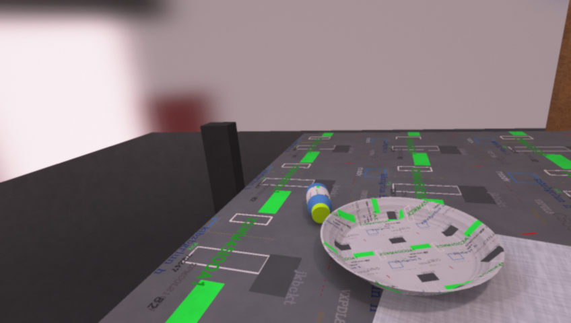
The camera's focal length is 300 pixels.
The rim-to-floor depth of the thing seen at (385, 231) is 3cm.
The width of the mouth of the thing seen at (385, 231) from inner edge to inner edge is 22cm.
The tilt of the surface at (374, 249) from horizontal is 0 degrees.
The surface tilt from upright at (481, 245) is 43 degrees.
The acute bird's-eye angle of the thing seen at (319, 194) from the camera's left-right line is 89 degrees.
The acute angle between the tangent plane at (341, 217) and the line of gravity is 43 degrees.
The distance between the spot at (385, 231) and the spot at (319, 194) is 12cm.
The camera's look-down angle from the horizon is 18 degrees.
